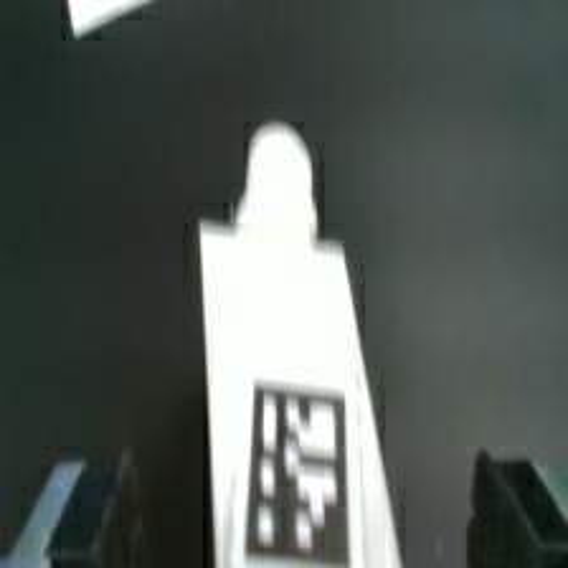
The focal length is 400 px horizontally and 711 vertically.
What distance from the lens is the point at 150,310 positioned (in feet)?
0.427

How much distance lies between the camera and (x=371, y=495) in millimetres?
78

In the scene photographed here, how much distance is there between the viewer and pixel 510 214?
146mm

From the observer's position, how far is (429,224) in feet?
0.473

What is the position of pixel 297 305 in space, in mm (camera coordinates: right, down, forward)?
(2, 3, 91)

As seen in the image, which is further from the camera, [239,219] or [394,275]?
[394,275]

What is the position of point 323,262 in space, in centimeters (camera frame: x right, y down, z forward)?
(0.8, -0.2, 9.5)

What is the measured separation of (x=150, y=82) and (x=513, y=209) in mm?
142

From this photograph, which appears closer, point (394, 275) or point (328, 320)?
point (328, 320)

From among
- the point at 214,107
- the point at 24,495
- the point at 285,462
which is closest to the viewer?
the point at 285,462

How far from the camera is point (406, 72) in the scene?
16.9 centimetres

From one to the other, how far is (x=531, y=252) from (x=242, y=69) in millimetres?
116

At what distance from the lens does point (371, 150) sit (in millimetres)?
154

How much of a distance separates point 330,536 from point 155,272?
3.32 inches

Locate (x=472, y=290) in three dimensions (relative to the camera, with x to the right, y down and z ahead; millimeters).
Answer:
(62, 2, 136)

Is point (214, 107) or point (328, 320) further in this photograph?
point (214, 107)

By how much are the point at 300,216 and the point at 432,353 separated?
5.1cm

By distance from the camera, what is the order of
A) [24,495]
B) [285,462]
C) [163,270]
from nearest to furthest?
[285,462], [24,495], [163,270]

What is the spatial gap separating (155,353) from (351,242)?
0.069 metres

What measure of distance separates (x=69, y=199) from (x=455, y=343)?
0.135 m

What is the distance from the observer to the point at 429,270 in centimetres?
13.8

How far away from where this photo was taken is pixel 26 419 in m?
0.118

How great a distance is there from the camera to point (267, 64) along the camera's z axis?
16.8cm
